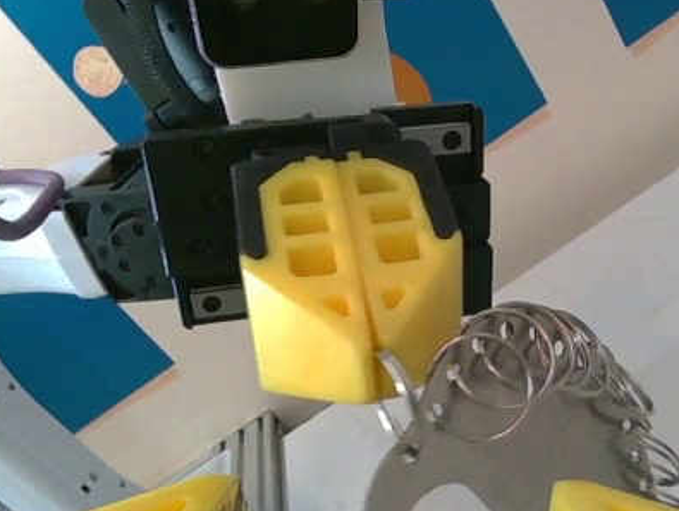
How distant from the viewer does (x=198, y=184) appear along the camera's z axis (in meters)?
0.193

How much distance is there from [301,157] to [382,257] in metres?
0.039

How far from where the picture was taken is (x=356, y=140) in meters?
0.181

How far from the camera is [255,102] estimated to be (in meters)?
0.198

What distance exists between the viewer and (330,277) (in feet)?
0.476

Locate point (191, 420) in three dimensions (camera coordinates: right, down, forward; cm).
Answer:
(-18.4, 20.7, 85.7)

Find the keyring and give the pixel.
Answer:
(564,365)

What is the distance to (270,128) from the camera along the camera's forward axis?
0.620 feet

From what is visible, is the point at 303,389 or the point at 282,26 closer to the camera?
the point at 303,389

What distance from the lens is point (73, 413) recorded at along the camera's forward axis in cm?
83.3

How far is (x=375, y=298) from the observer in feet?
0.462

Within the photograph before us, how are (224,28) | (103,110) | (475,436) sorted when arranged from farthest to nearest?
1. (103,110)
2. (224,28)
3. (475,436)

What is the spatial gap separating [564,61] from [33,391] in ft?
2.377

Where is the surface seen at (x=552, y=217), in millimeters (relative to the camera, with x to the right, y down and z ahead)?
(262, -46, 812)

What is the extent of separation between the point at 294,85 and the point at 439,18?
574 millimetres

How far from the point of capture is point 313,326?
0.139 meters

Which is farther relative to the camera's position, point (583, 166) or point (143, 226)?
point (583, 166)

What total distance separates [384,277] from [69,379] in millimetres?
760
